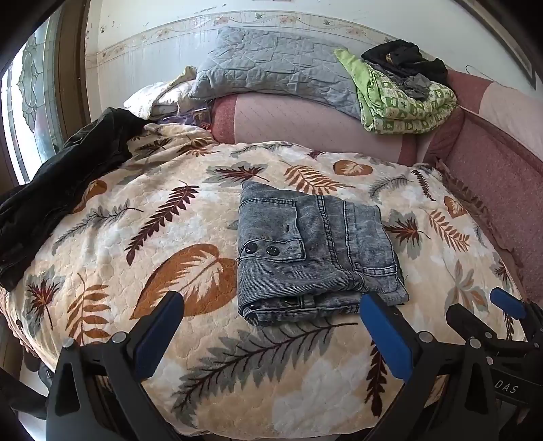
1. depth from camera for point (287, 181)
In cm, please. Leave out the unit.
45.3
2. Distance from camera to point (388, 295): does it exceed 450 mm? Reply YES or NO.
NO
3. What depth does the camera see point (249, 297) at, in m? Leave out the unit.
0.187
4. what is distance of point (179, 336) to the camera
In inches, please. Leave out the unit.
7.4
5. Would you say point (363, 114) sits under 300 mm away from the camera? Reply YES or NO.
NO
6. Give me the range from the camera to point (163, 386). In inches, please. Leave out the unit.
5.9
